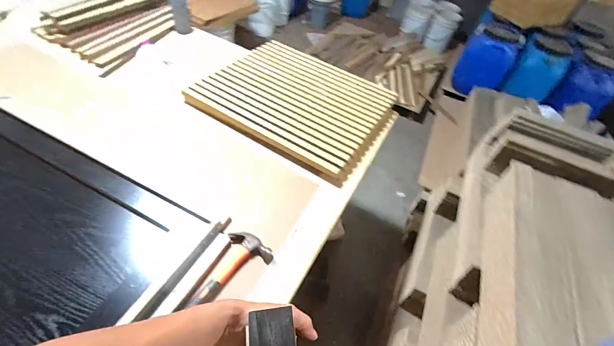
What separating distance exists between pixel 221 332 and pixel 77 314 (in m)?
0.35

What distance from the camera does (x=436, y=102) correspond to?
2.65m

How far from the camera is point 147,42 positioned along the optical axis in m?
1.17

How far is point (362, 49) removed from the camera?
8.826 ft

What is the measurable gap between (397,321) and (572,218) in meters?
0.66

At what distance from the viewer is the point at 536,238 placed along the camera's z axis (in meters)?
0.72

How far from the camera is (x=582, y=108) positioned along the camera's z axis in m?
1.94

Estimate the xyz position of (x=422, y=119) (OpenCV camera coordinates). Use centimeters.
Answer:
(95.7, -44.2, 253.8)

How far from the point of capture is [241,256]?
65.7 centimetres

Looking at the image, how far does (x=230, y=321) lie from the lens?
37.2 centimetres

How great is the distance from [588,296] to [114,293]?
0.95 m

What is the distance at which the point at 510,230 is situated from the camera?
29.27 inches

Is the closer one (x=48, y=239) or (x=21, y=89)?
(x=48, y=239)

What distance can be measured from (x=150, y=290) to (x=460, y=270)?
2.633ft

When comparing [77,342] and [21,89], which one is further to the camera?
[21,89]

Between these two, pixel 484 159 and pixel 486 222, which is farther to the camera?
pixel 484 159

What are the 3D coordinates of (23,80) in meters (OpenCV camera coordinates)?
(-1.055, -0.343, 1.136)

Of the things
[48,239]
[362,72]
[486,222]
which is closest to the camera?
[48,239]

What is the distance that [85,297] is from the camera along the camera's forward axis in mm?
557

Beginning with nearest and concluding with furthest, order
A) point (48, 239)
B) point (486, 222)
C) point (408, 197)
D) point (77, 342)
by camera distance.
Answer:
point (77, 342) < point (48, 239) < point (486, 222) < point (408, 197)

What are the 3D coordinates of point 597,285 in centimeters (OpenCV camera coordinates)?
(63.4, 24.5, 66.8)

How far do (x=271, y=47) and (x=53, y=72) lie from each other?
2.972ft

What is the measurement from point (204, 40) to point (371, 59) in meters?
1.76
